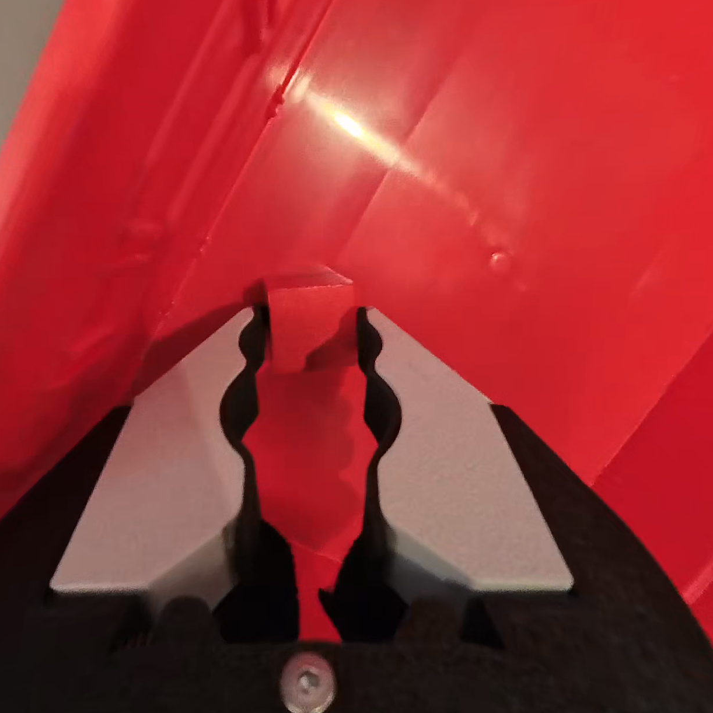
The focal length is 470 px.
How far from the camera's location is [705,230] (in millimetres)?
184

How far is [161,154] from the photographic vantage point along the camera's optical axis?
0.07 meters

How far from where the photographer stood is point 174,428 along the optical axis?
0.09 meters

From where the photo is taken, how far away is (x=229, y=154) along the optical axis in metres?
0.12

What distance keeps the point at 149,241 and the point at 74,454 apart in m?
0.04

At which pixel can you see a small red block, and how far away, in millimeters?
(301, 320), 134 millimeters

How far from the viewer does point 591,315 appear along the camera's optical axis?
0.18m

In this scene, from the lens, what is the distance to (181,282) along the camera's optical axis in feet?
0.47

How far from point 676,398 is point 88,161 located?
8.47 inches

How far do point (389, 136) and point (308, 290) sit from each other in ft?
0.19

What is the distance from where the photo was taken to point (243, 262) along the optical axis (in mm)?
149

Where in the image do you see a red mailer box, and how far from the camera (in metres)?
[544,102], 0.158 metres

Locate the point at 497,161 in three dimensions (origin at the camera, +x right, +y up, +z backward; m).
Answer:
(0.045, 0.065, -0.160)

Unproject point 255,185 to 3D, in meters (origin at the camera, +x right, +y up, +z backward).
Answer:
(-0.032, 0.053, -0.144)

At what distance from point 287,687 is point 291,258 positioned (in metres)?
0.12

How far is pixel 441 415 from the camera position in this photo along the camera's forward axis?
0.09m
